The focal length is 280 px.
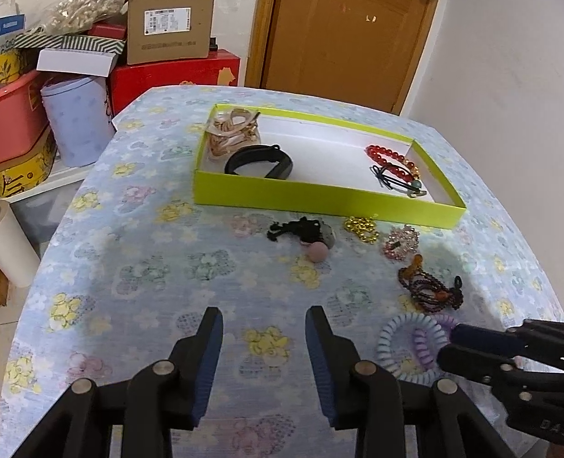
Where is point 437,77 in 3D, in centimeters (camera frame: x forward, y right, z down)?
(114.6, 82.5, -79.3)

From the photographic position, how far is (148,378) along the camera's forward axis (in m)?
0.065

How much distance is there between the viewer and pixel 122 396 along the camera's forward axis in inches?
2.42

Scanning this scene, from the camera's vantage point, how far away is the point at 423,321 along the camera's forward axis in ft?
0.559

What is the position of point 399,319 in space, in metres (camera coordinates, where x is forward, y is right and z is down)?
(0.175, 0.082, 0.061)

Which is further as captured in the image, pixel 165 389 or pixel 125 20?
pixel 125 20

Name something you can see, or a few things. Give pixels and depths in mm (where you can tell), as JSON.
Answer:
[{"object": "paper roll", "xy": [5, 243]}, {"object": "lime-green tray", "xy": [326, 195], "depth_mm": 229}, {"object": "wooden door", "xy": [340, 15], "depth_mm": 841}, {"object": "black band", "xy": [260, 156]}, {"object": "red bead bracelet", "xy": [392, 159]}, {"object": "blue coil tie", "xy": [397, 339]}]

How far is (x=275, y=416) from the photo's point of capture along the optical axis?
0.125 meters

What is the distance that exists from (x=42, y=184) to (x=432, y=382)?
34.52 inches

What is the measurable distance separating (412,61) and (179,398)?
1565 millimetres

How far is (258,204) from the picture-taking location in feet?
0.759

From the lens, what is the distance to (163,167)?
0.831 feet

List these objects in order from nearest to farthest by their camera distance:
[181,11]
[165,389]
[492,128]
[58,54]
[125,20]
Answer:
[165,389] → [58,54] → [125,20] → [181,11] → [492,128]

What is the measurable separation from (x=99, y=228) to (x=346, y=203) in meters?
0.205

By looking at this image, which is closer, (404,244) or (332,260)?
(332,260)

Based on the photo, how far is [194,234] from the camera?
0.665ft

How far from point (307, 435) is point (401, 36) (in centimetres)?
145.6

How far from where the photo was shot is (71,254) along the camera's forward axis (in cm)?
16.4
